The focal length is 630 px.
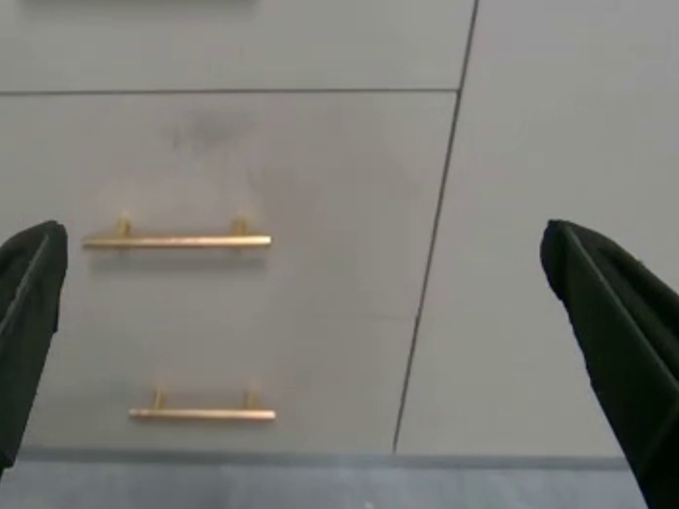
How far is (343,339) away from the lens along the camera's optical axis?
24.75 inches

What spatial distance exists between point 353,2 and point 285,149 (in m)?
0.118

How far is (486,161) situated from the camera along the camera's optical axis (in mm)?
499

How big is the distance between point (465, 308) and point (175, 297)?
0.272 metres

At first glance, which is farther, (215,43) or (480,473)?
(480,473)

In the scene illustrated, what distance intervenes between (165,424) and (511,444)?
1.378 ft

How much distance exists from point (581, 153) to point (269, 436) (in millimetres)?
462

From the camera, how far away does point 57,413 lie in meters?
0.692

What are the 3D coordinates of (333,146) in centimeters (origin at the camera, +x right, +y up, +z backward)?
(-0.6, 8.1, -47.5)

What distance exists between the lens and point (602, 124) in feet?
1.591

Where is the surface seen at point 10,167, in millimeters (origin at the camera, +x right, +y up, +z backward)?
(-253, 67, -456)

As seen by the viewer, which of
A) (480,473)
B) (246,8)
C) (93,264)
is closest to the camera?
(246,8)

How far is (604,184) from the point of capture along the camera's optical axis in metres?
0.524

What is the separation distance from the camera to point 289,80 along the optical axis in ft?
1.424

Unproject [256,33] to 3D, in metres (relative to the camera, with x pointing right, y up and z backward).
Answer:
(-0.055, 0.145, -0.409)

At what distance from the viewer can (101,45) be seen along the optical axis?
40.1cm

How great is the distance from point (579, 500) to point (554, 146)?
0.504m

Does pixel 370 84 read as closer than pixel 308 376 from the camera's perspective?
Yes

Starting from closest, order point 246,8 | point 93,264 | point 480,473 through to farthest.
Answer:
point 246,8, point 93,264, point 480,473

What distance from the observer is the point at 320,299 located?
0.584 meters

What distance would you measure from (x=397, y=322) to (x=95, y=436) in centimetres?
39.7

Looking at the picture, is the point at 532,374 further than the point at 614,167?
Yes

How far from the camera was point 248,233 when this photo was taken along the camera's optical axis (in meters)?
0.523
